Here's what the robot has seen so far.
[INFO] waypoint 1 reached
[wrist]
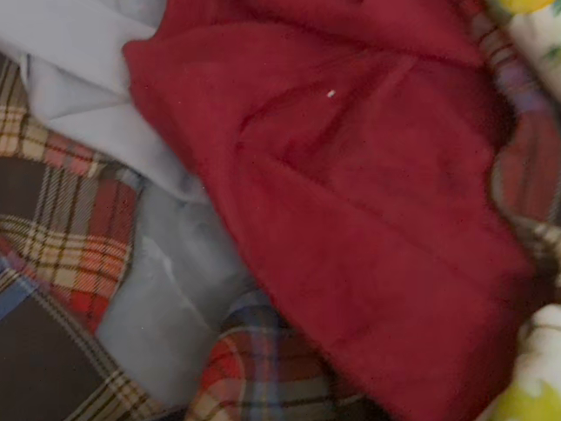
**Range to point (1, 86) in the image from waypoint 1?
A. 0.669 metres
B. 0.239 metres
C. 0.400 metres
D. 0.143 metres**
B

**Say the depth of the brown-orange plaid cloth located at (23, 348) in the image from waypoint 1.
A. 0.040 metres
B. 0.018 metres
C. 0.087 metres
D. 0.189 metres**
D

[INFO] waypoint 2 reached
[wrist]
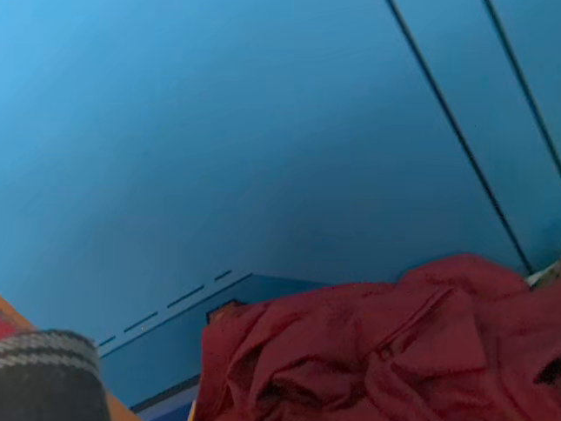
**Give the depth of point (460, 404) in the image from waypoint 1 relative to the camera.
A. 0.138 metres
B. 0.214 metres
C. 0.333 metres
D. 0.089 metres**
B

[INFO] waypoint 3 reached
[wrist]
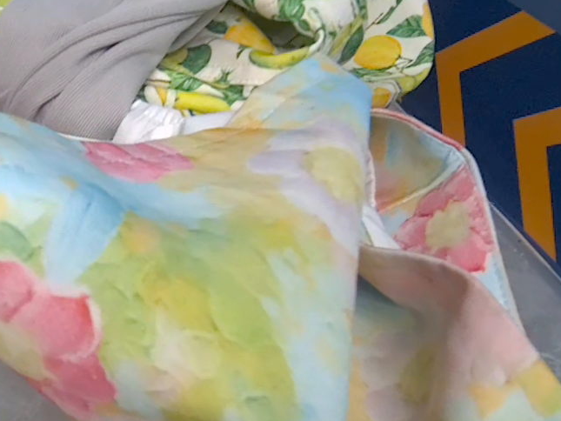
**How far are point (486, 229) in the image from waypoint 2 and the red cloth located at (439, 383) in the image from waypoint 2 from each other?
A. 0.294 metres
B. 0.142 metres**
B

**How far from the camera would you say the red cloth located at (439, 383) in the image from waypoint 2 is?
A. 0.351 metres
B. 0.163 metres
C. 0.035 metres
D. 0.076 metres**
A

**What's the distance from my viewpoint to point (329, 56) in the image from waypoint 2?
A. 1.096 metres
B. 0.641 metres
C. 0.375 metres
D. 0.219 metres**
C

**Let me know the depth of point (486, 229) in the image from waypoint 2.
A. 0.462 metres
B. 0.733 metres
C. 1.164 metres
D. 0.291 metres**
A

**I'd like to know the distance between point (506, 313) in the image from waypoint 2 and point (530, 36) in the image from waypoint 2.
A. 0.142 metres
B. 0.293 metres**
A

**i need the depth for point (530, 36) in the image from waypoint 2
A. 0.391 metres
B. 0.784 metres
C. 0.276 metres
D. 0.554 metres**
A

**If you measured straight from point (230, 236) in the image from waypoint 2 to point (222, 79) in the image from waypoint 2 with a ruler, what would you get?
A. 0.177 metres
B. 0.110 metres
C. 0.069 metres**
B

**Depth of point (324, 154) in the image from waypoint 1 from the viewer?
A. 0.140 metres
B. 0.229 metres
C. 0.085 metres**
B

